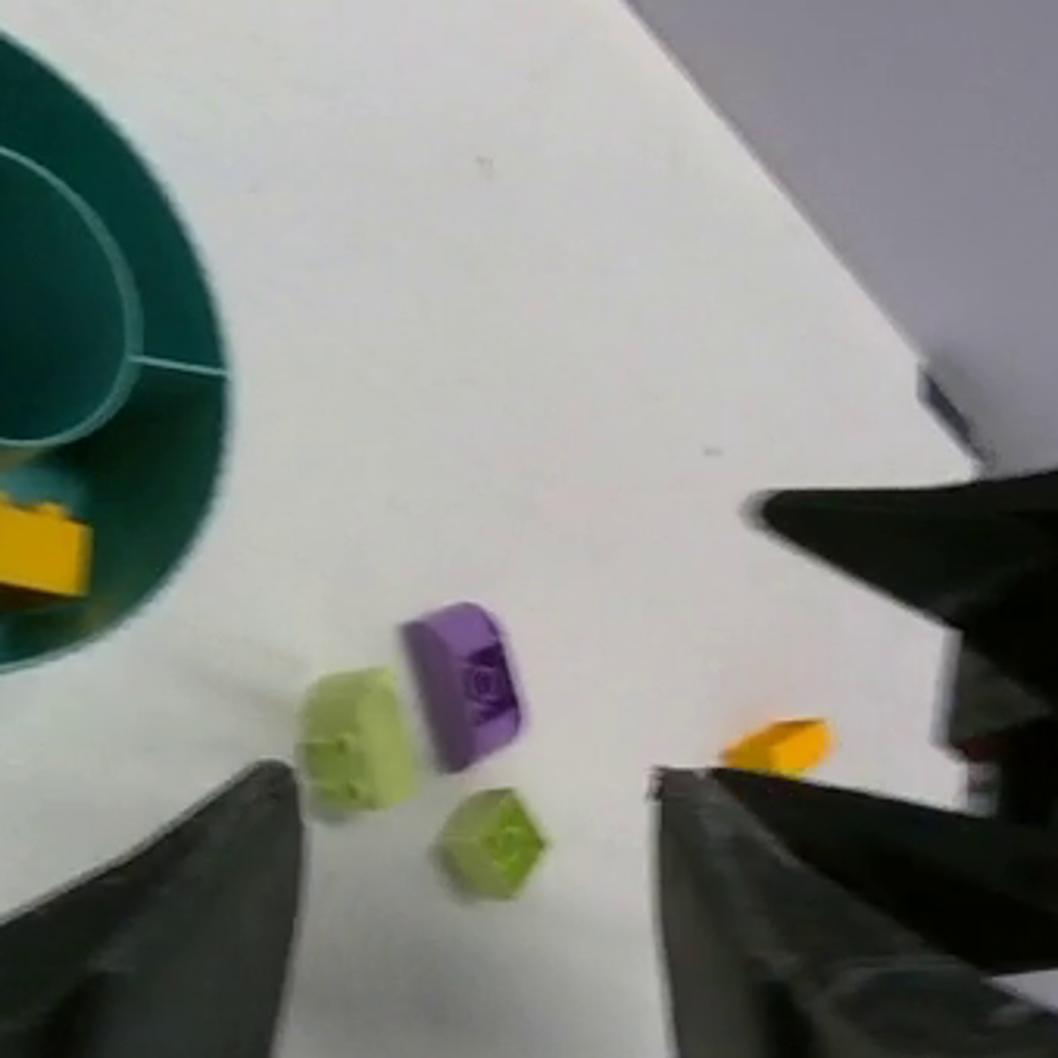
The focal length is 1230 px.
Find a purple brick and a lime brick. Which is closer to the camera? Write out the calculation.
Purple brick: at (463, 678), depth ~ 48.0 cm
Lime brick: at (354, 738), depth ~ 42.3 cm
Comparison: 42.3 < 48.0
Closer: lime brick
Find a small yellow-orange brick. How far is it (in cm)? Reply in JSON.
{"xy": [26, 541], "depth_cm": 30.4}
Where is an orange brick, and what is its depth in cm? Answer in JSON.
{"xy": [778, 744], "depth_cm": 64.3}
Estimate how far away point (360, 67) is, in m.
0.499
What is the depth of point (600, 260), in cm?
61.6
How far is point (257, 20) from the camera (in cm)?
45.9
